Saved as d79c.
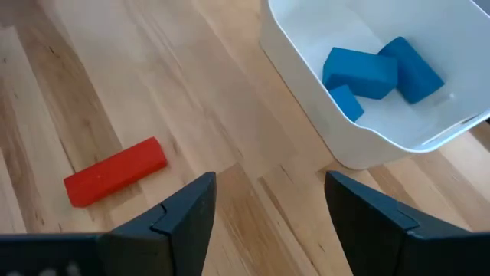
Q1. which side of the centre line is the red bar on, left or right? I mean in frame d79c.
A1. left

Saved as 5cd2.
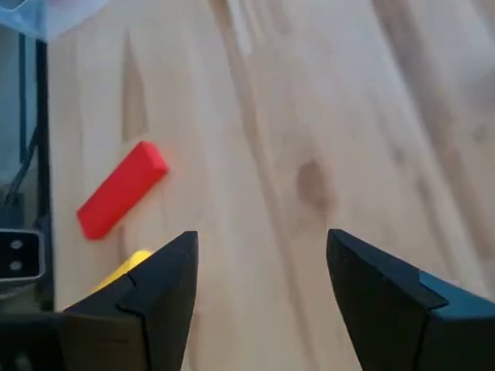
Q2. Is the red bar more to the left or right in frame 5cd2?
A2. left

